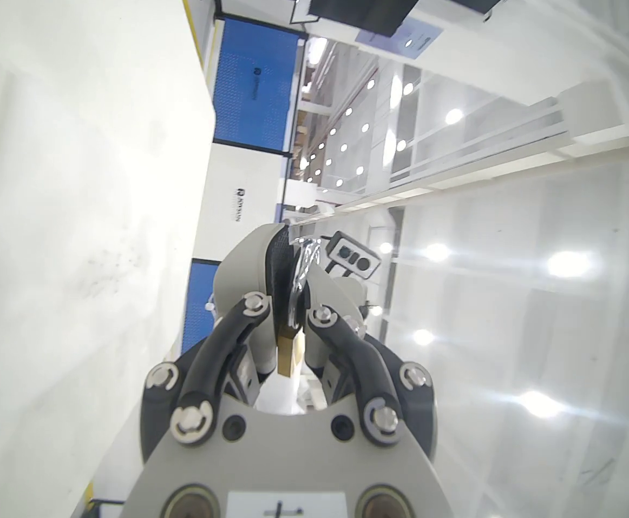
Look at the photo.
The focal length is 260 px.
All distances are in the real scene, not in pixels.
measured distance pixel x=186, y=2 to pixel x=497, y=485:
9.77 m
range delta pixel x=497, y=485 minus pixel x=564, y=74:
2.72 m
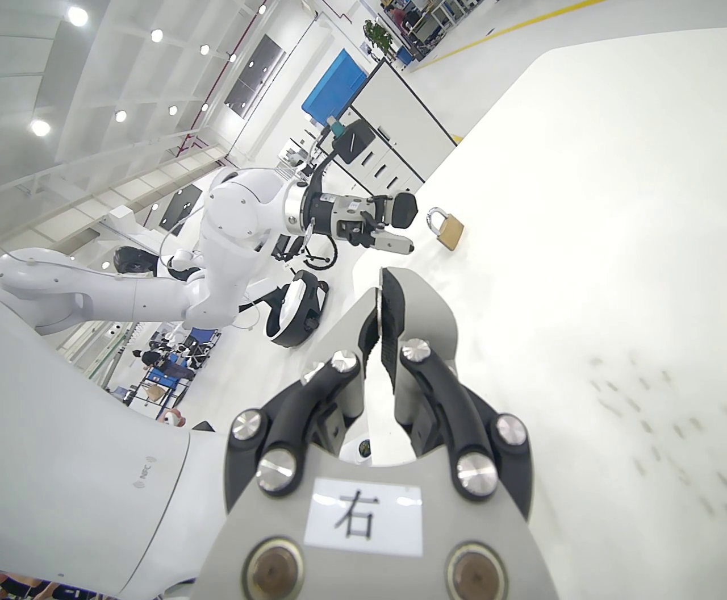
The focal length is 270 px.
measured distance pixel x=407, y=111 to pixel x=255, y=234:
1.81 m
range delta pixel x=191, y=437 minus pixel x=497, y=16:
-2.75 m
